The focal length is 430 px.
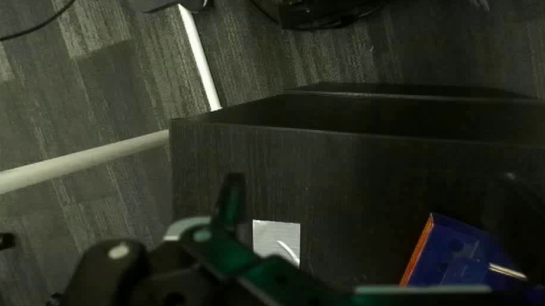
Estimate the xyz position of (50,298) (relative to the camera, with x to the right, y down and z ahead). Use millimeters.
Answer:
(-916, 601, 1827)

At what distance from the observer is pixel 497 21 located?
3.628 feet

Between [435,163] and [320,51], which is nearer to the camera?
[435,163]

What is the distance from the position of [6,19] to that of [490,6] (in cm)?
161.1

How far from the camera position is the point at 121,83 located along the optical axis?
1.528 meters

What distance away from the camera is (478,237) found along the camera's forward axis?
341 mm

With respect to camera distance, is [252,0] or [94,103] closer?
[252,0]

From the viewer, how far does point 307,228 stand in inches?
16.49

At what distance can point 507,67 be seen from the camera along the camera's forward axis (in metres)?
1.118

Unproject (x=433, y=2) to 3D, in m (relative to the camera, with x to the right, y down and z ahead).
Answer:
(0.430, -0.402, 1.145)

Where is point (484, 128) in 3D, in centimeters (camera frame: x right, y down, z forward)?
(21.0, -2.5, 41.8)

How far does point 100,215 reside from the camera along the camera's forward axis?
1.667 metres

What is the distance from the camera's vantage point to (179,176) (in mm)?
452

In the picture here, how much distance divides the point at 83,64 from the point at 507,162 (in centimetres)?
151.3

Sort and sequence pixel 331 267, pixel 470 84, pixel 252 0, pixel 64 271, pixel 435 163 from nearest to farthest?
pixel 435 163
pixel 331 267
pixel 470 84
pixel 252 0
pixel 64 271

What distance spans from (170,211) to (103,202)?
0.279m

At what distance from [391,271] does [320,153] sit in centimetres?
13.2

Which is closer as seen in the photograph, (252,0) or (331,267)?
(331,267)

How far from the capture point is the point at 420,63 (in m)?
1.184

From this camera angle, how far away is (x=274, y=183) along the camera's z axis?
1.379 feet

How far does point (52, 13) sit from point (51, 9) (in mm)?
14

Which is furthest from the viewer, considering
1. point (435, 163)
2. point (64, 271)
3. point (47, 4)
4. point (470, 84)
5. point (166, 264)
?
point (64, 271)

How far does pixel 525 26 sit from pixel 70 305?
126.6 cm
